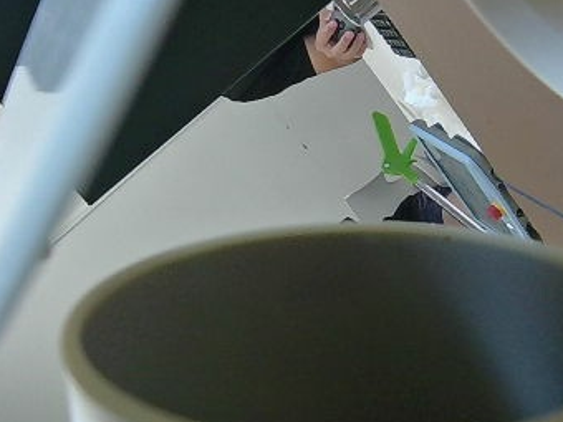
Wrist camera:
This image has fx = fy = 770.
From where the picture was taken, pixel [504, 164] is about 815mm away.
Judging by eye, pixel [217, 330] is 138mm from the camera.
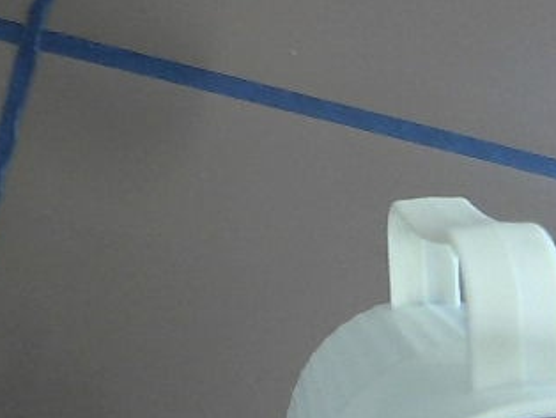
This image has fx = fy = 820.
From where the picture was taken, pixel [273, 356] is about 403mm away.
Judging by eye, pixel [139, 59] is 376mm from the camera.
